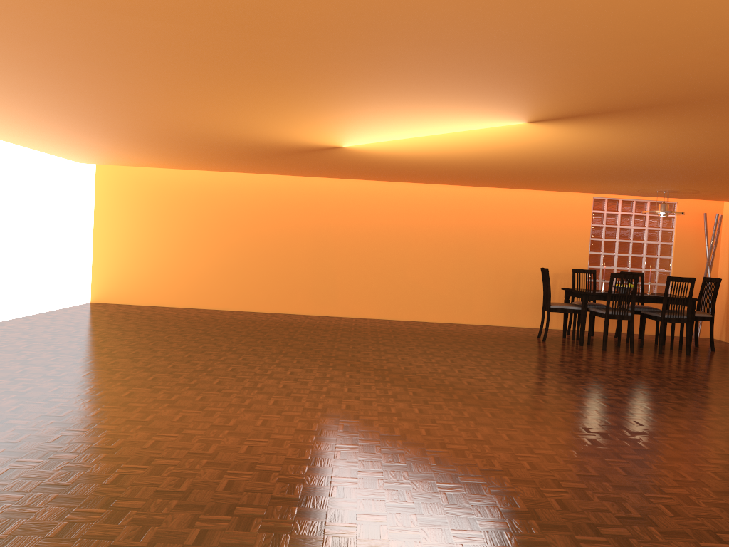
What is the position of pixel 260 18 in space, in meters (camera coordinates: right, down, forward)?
(-0.37, -0.90, 2.23)

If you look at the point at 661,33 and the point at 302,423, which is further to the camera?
the point at 302,423

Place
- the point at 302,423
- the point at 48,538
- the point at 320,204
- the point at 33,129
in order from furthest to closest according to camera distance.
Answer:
the point at 320,204
the point at 33,129
the point at 302,423
the point at 48,538

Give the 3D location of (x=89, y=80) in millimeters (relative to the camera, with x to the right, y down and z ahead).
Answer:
(-1447, -1013, 3320)

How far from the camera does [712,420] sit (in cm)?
382

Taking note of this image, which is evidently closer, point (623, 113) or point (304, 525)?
point (304, 525)

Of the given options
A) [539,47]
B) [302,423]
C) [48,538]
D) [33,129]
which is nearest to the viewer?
[48,538]

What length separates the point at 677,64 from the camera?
2473mm

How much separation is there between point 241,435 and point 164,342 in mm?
2671

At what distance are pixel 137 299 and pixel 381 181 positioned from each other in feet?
11.3

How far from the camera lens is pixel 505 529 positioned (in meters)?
2.15

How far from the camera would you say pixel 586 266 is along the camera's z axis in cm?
807

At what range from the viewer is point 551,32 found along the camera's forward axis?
220 cm

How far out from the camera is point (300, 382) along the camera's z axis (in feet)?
13.8

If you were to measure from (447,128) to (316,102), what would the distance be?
97cm

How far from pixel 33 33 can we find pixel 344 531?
7.44ft

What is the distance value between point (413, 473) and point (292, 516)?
647 mm

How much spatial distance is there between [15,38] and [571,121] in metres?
2.83

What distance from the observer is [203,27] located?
2.36 m

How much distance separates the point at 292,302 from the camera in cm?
807

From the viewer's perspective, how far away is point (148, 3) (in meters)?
2.14

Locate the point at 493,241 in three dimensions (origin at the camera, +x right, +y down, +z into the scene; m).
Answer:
(1.64, -0.41, 8.04)

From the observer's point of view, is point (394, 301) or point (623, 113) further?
point (394, 301)
